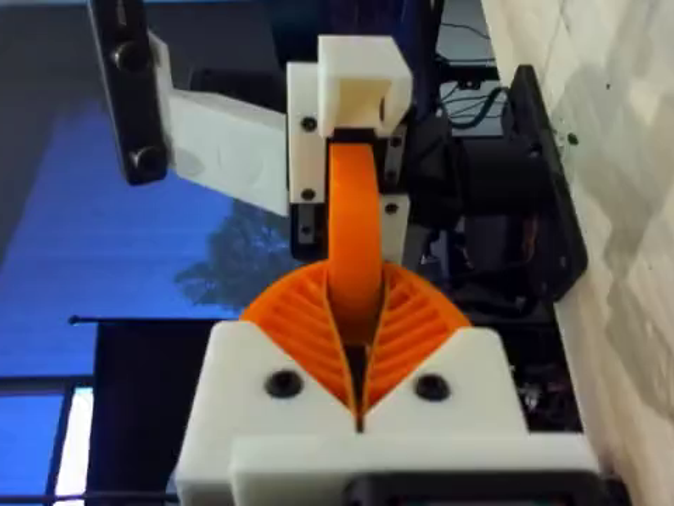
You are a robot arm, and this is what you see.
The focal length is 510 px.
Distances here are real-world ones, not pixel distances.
Tell me how far it is between the spot at (455,153) and the spot at (7,114). A rough figure will do.
Answer:
Measured point to point, the spot at (455,153) and the spot at (7,114) are 316 centimeters apart.
farther from camera: the spot at (479,291) or the spot at (7,114)?
Answer:
Checking the spot at (479,291) against the spot at (7,114), the farther from the camera turns out to be the spot at (7,114).
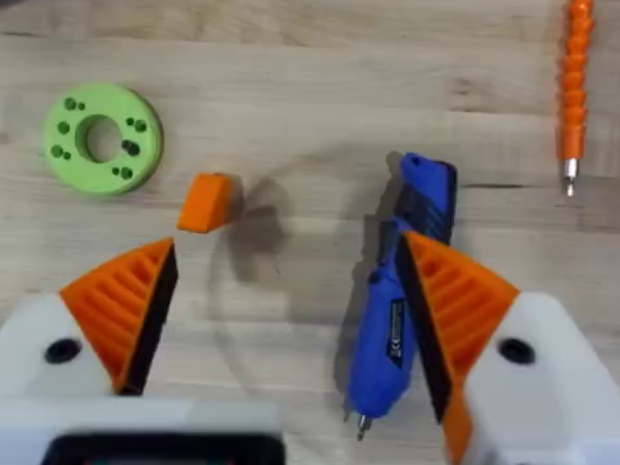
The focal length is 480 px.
Tell me how far it is between the spot at (204,128) and the spot at (556,191). A rough figure will do.
Answer:
Measured point to point, the spot at (204,128) and the spot at (556,191) are 29 centimeters apart.
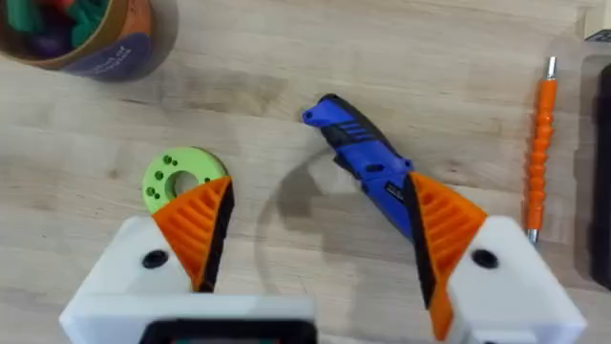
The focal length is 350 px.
Tell me how far it is between the spot at (326,140) and the spot at (153,19). A rough figure will do.
Answer:
Measured point to point, the spot at (326,140) and the spot at (153,19) are 24 centimeters apart.
